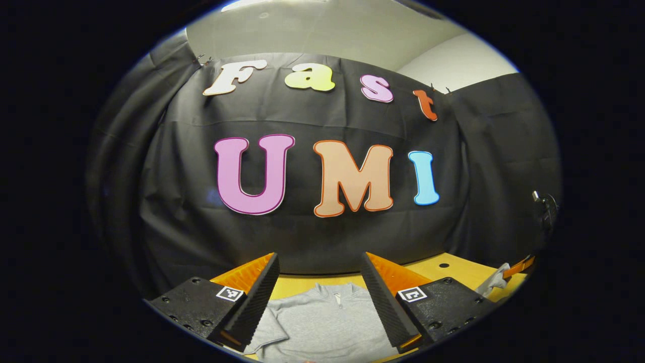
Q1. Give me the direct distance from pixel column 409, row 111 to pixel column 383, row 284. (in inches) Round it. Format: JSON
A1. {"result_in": 35}

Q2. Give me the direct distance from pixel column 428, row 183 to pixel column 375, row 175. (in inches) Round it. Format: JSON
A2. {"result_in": 11}

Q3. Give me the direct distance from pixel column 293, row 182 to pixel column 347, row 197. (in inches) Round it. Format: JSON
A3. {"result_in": 8}

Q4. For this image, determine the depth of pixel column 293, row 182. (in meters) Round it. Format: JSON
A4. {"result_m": 0.55}

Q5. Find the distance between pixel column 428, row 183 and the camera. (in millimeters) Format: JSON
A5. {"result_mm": 613}

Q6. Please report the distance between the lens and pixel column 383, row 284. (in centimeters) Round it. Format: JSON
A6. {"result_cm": 8}

